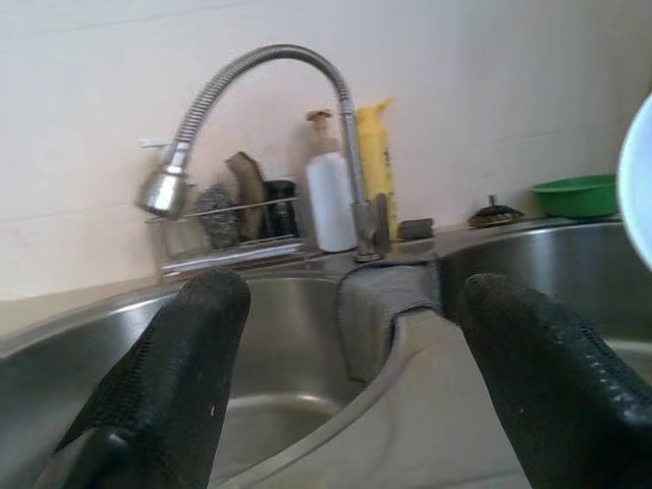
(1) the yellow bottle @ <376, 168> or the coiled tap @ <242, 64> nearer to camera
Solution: The coiled tap, I think.
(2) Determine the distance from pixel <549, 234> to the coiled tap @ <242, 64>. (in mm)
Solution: Looks like 437 millimetres.
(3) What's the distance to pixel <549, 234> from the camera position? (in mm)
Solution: About 548 millimetres.
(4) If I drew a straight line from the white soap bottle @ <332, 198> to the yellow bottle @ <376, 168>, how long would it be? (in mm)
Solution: Estimated: 77 millimetres.
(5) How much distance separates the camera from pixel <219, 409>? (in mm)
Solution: Depth: 80 millimetres.
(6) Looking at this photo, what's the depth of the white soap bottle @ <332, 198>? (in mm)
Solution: 562 millimetres, roughly.
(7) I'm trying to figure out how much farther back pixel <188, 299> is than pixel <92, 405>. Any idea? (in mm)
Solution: Pixel <188, 299> sits 22 millimetres further back.
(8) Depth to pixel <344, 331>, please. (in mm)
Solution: It's roughly 461 millimetres from the lens.
